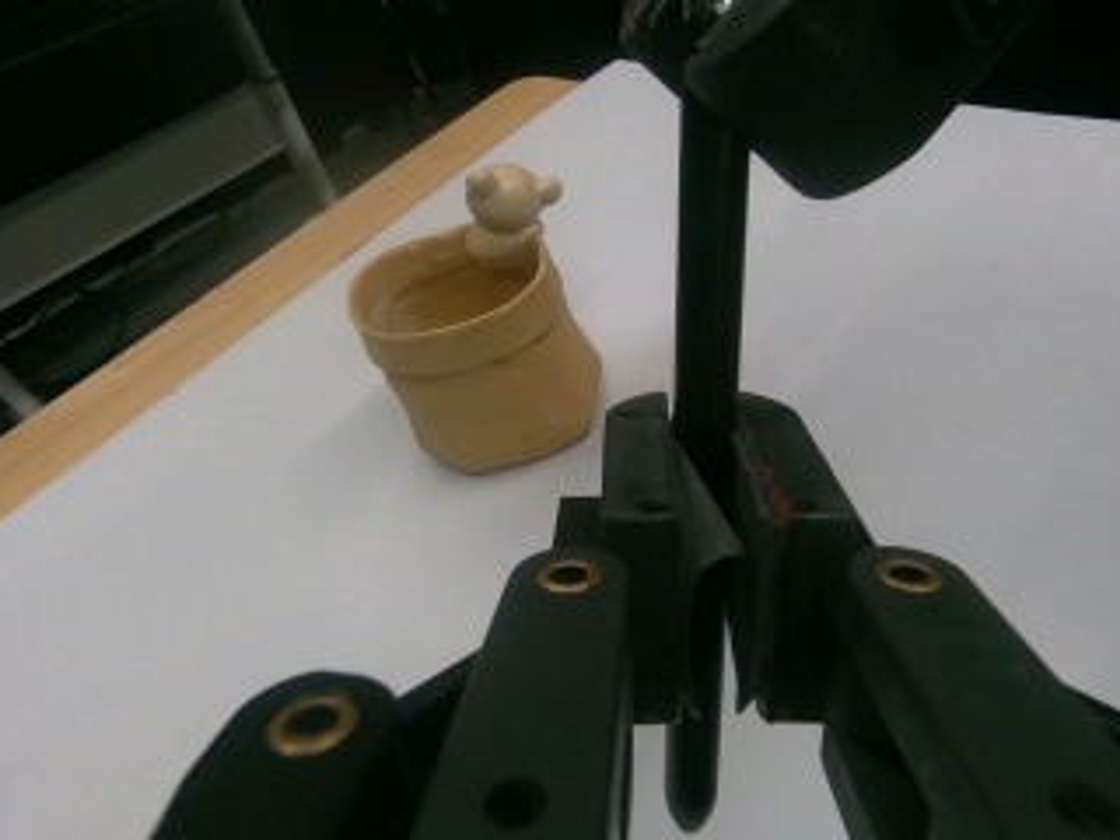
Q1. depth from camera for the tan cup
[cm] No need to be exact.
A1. 26 cm

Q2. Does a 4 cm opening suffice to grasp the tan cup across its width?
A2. no

